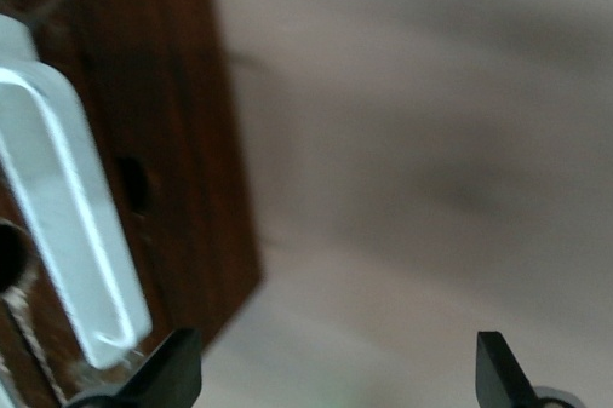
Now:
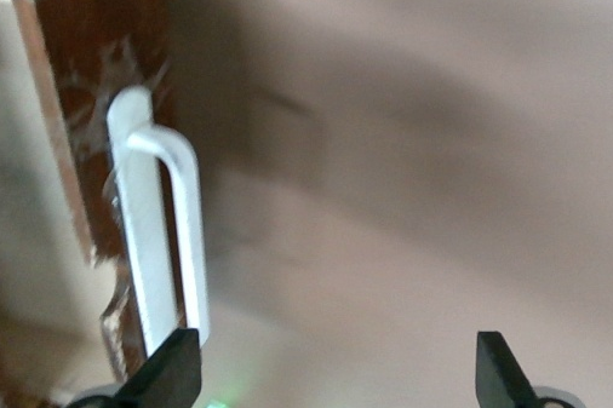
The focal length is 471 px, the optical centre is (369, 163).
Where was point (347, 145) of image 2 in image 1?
[441, 112]
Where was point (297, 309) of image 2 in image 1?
[393, 326]
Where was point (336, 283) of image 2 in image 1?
[438, 293]
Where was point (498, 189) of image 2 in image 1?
out of view
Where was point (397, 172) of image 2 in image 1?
[510, 140]
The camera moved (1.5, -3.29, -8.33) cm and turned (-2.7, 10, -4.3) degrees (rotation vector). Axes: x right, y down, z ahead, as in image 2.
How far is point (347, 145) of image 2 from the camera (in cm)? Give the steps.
Match in image 1: (441, 112)
Lens distortion: small
Corrected for the turn = (441, 112) rotated by (2.7, -10, 4.3) degrees = (363, 93)
Parallax in y = 93 − 145 = -52 px
Pixels from centre = 93 − 163 = -70 px
Depth = (focal length × move down − pixels from centre × move ahead) / parallax = (471 × (-3.29) − (-70) × (-8.33)) / (-52) = (-1549.59 − 583.1) / (-52) = -2132.69 / (-52) = 41.0 cm
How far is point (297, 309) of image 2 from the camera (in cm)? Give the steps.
Match in image 1: (393, 326)
Lens distortion: small
Corrected for the turn = (393, 326) rotated by (2.7, -10, 4.3) degrees = (299, 301)
Parallax in y = 301 − 309 = -8 px, too small to triangulate
Depth ≈ 52.7 cm
